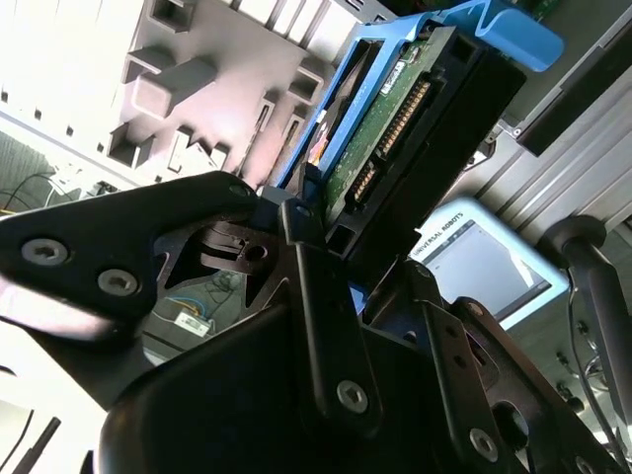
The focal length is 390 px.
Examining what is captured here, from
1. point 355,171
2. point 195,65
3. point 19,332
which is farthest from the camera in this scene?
point 195,65

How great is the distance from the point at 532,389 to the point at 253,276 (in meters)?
0.08

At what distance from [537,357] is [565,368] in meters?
0.15

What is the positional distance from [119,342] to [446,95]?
10.1 cm

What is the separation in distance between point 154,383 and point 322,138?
0.514 ft

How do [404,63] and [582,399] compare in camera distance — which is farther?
[582,399]

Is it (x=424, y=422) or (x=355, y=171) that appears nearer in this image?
(x=424, y=422)

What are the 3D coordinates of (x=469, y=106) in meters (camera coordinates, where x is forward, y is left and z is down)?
(0.110, -0.044, -0.036)

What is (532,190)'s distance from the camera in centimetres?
48.7

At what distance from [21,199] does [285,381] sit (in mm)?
1806

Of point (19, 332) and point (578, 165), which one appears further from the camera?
point (578, 165)

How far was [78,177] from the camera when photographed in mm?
1412

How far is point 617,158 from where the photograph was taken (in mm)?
459

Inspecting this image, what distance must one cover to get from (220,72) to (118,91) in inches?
5.09

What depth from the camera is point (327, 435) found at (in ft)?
0.20

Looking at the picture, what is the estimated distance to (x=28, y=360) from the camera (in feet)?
0.22

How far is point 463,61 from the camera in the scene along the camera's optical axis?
4.20 inches

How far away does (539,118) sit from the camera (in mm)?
276

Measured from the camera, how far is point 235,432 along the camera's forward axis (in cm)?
6.0

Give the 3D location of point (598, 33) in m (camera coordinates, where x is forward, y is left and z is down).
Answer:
(0.265, -0.194, -0.138)

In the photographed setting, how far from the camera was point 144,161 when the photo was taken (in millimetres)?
480

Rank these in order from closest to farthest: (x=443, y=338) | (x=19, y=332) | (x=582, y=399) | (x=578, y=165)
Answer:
(x=19, y=332) < (x=443, y=338) < (x=578, y=165) < (x=582, y=399)

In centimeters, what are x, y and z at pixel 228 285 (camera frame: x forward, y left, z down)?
(164.6, 36.3, 21.4)
